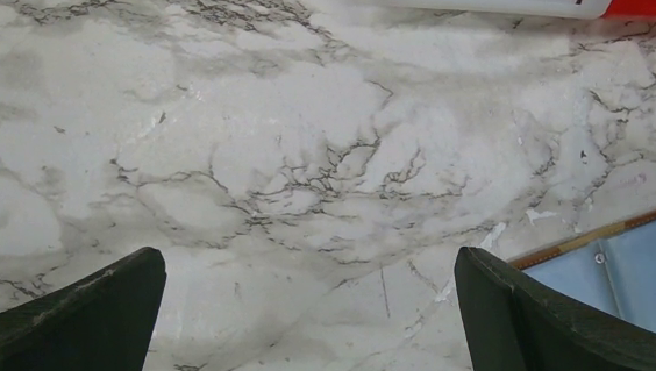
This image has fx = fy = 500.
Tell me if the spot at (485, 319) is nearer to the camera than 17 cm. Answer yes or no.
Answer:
yes
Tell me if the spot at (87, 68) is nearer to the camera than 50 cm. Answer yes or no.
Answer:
yes
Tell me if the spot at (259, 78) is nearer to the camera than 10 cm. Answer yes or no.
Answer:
no
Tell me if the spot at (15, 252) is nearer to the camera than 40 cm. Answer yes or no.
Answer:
yes
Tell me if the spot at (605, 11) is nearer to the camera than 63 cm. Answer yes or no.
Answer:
yes
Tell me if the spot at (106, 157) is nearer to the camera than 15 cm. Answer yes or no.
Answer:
no
